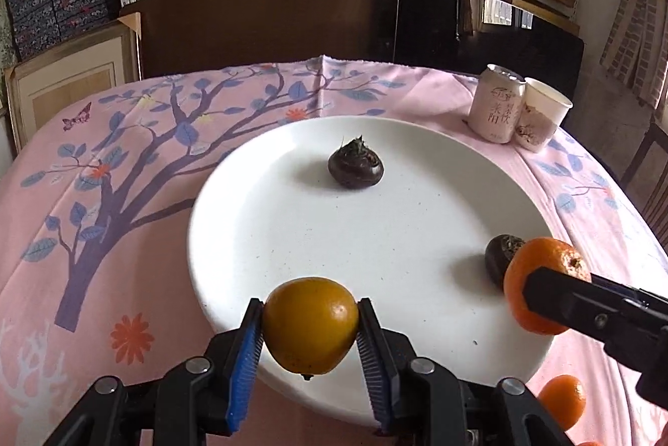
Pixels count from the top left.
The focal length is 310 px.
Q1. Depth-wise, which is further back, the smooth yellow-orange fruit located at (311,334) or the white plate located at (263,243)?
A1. The white plate

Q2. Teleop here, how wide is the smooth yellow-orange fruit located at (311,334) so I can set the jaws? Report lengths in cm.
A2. 3.4 centimetres

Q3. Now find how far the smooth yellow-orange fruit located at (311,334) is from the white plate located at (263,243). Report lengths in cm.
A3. 11.1 centimetres

